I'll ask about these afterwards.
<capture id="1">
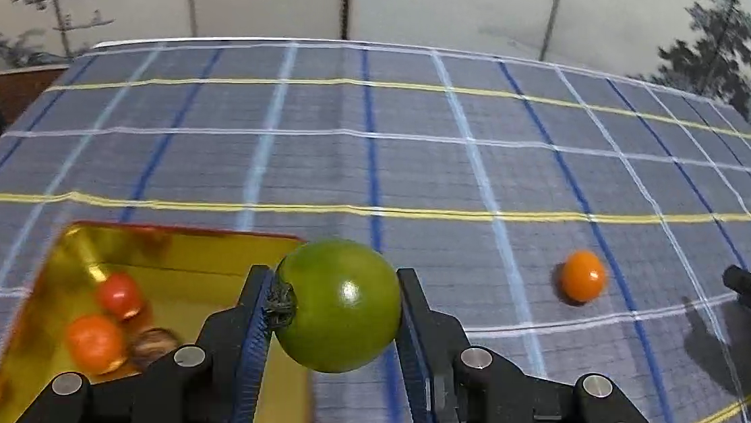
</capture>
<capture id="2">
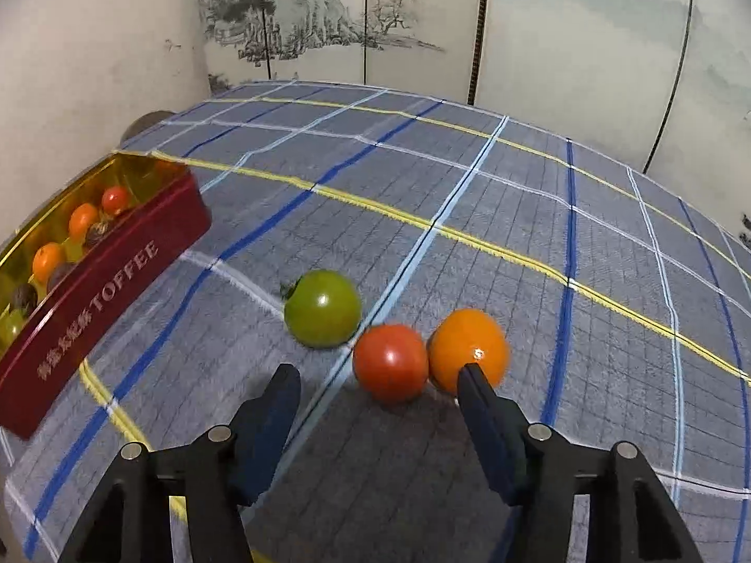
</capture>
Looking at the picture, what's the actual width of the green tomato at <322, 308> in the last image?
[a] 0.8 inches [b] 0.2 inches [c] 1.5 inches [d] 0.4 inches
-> c
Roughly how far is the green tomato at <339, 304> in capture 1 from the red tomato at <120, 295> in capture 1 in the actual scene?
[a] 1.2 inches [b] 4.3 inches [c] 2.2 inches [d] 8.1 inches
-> d
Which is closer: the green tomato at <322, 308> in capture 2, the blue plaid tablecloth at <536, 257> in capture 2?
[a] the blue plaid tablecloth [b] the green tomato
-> b
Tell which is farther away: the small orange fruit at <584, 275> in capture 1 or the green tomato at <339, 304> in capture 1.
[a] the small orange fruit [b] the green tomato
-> a
